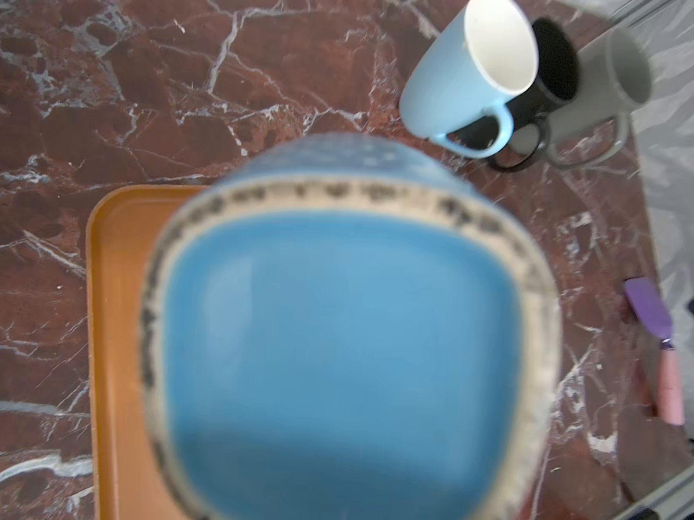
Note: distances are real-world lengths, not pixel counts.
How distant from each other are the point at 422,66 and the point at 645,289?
49.4 centimetres

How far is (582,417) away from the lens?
1.374ft

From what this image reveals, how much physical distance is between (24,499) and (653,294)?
0.769 m

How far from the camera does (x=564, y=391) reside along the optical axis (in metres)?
0.408

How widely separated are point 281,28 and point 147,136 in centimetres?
16.4

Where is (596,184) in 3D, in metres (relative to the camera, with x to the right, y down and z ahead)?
(0.379, -0.109, 0.488)

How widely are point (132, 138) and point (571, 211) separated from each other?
548 mm

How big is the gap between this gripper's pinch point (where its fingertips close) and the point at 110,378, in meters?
0.189

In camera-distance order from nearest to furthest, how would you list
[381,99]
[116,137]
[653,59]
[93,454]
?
1. [93,454]
2. [116,137]
3. [381,99]
4. [653,59]

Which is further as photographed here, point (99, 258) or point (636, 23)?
point (636, 23)

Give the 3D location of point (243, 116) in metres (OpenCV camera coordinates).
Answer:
(-0.095, -0.122, 0.256)

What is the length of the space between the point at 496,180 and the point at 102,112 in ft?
1.384

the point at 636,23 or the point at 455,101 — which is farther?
the point at 636,23

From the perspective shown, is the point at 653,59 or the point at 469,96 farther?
the point at 653,59

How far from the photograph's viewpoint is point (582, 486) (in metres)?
0.405

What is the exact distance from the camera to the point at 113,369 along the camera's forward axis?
0.194m

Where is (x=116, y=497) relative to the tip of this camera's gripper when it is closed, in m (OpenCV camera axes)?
(-0.151, 0.104, 0.094)

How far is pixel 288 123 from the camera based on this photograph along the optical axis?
0.274 meters

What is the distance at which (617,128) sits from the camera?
1.085 ft

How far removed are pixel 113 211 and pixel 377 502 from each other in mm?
239

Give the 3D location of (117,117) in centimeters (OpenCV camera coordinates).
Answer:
(-18.1, -10.5, 21.2)

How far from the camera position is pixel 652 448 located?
18.88 inches

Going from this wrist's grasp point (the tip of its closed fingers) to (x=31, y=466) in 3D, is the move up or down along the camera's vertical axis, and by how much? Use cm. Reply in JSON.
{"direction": "down", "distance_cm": 7.7}

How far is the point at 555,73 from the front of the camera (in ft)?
1.086

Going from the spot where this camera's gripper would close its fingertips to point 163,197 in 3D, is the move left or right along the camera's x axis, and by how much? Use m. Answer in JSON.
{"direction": "left", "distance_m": 0.136}

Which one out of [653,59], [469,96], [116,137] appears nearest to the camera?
[116,137]

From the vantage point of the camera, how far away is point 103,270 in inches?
7.70
